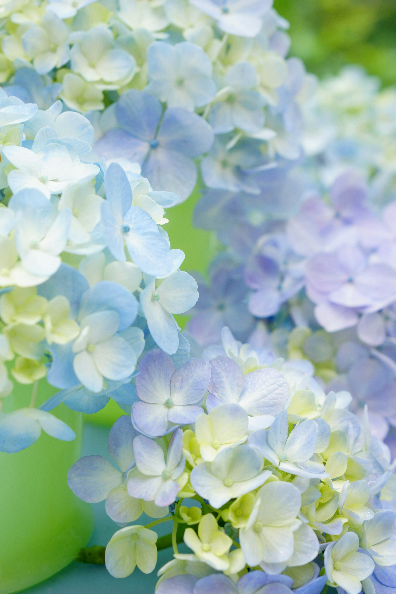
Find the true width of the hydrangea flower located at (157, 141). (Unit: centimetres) approx. 3.8 cm
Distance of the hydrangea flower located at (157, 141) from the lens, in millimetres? approx. 330 mm
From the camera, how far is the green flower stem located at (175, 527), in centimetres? approx. 25.4 cm
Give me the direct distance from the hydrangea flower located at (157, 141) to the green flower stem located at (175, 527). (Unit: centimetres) approx. 15.0 cm
